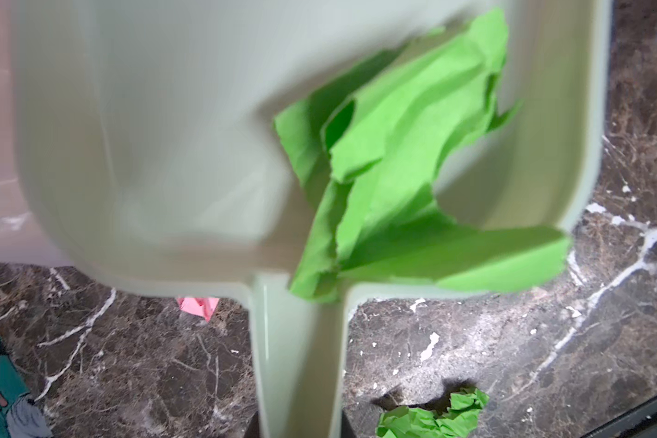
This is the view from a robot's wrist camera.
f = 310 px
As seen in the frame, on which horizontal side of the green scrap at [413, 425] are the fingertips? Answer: left
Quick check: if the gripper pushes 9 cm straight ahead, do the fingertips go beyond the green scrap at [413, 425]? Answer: no
